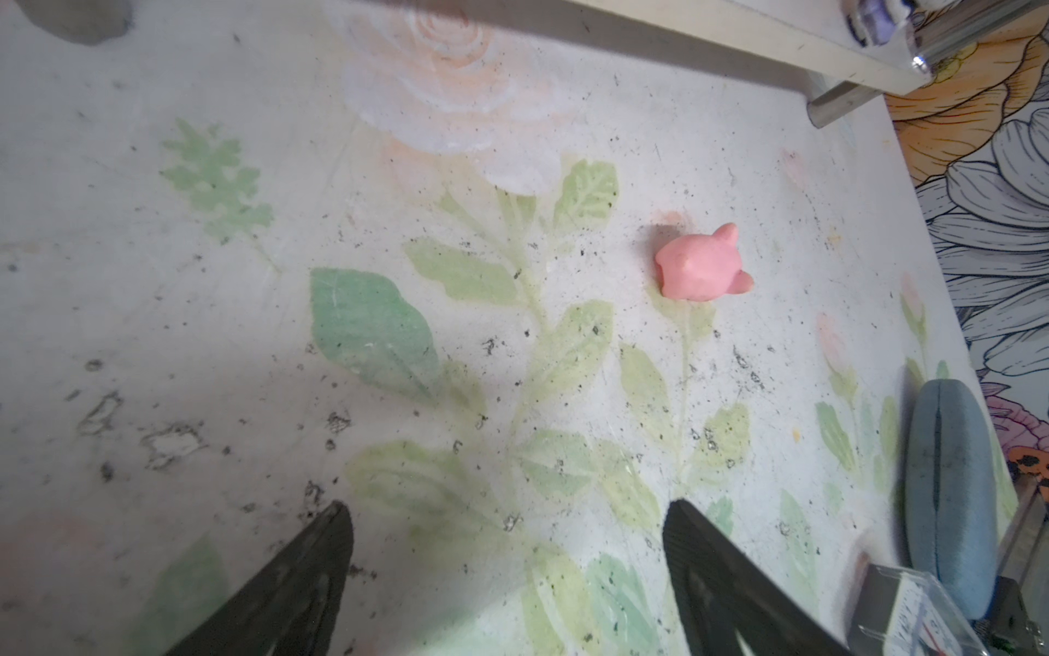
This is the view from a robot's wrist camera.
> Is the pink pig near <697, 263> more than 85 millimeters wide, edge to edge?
No.
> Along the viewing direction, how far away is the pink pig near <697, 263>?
6.7 inches.
